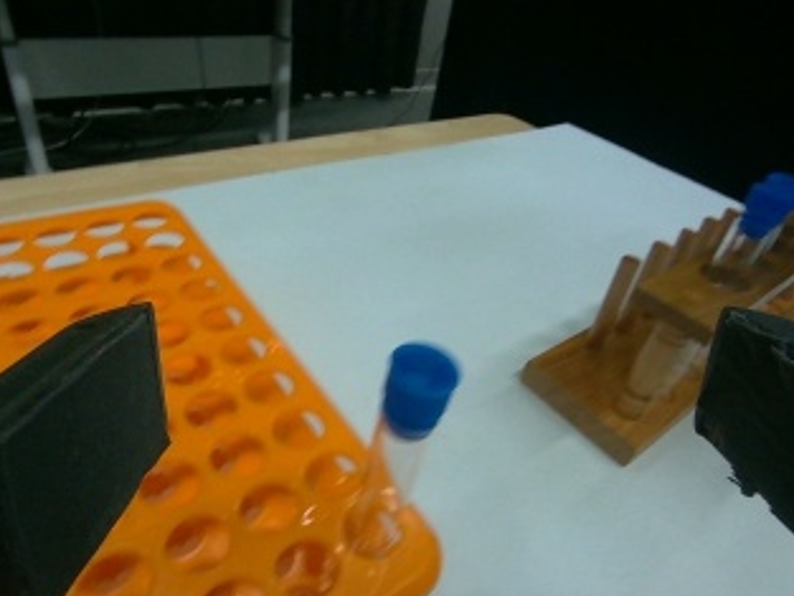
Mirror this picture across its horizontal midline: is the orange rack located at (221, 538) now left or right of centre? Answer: left
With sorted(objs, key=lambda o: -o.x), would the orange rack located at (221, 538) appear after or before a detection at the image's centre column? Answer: after
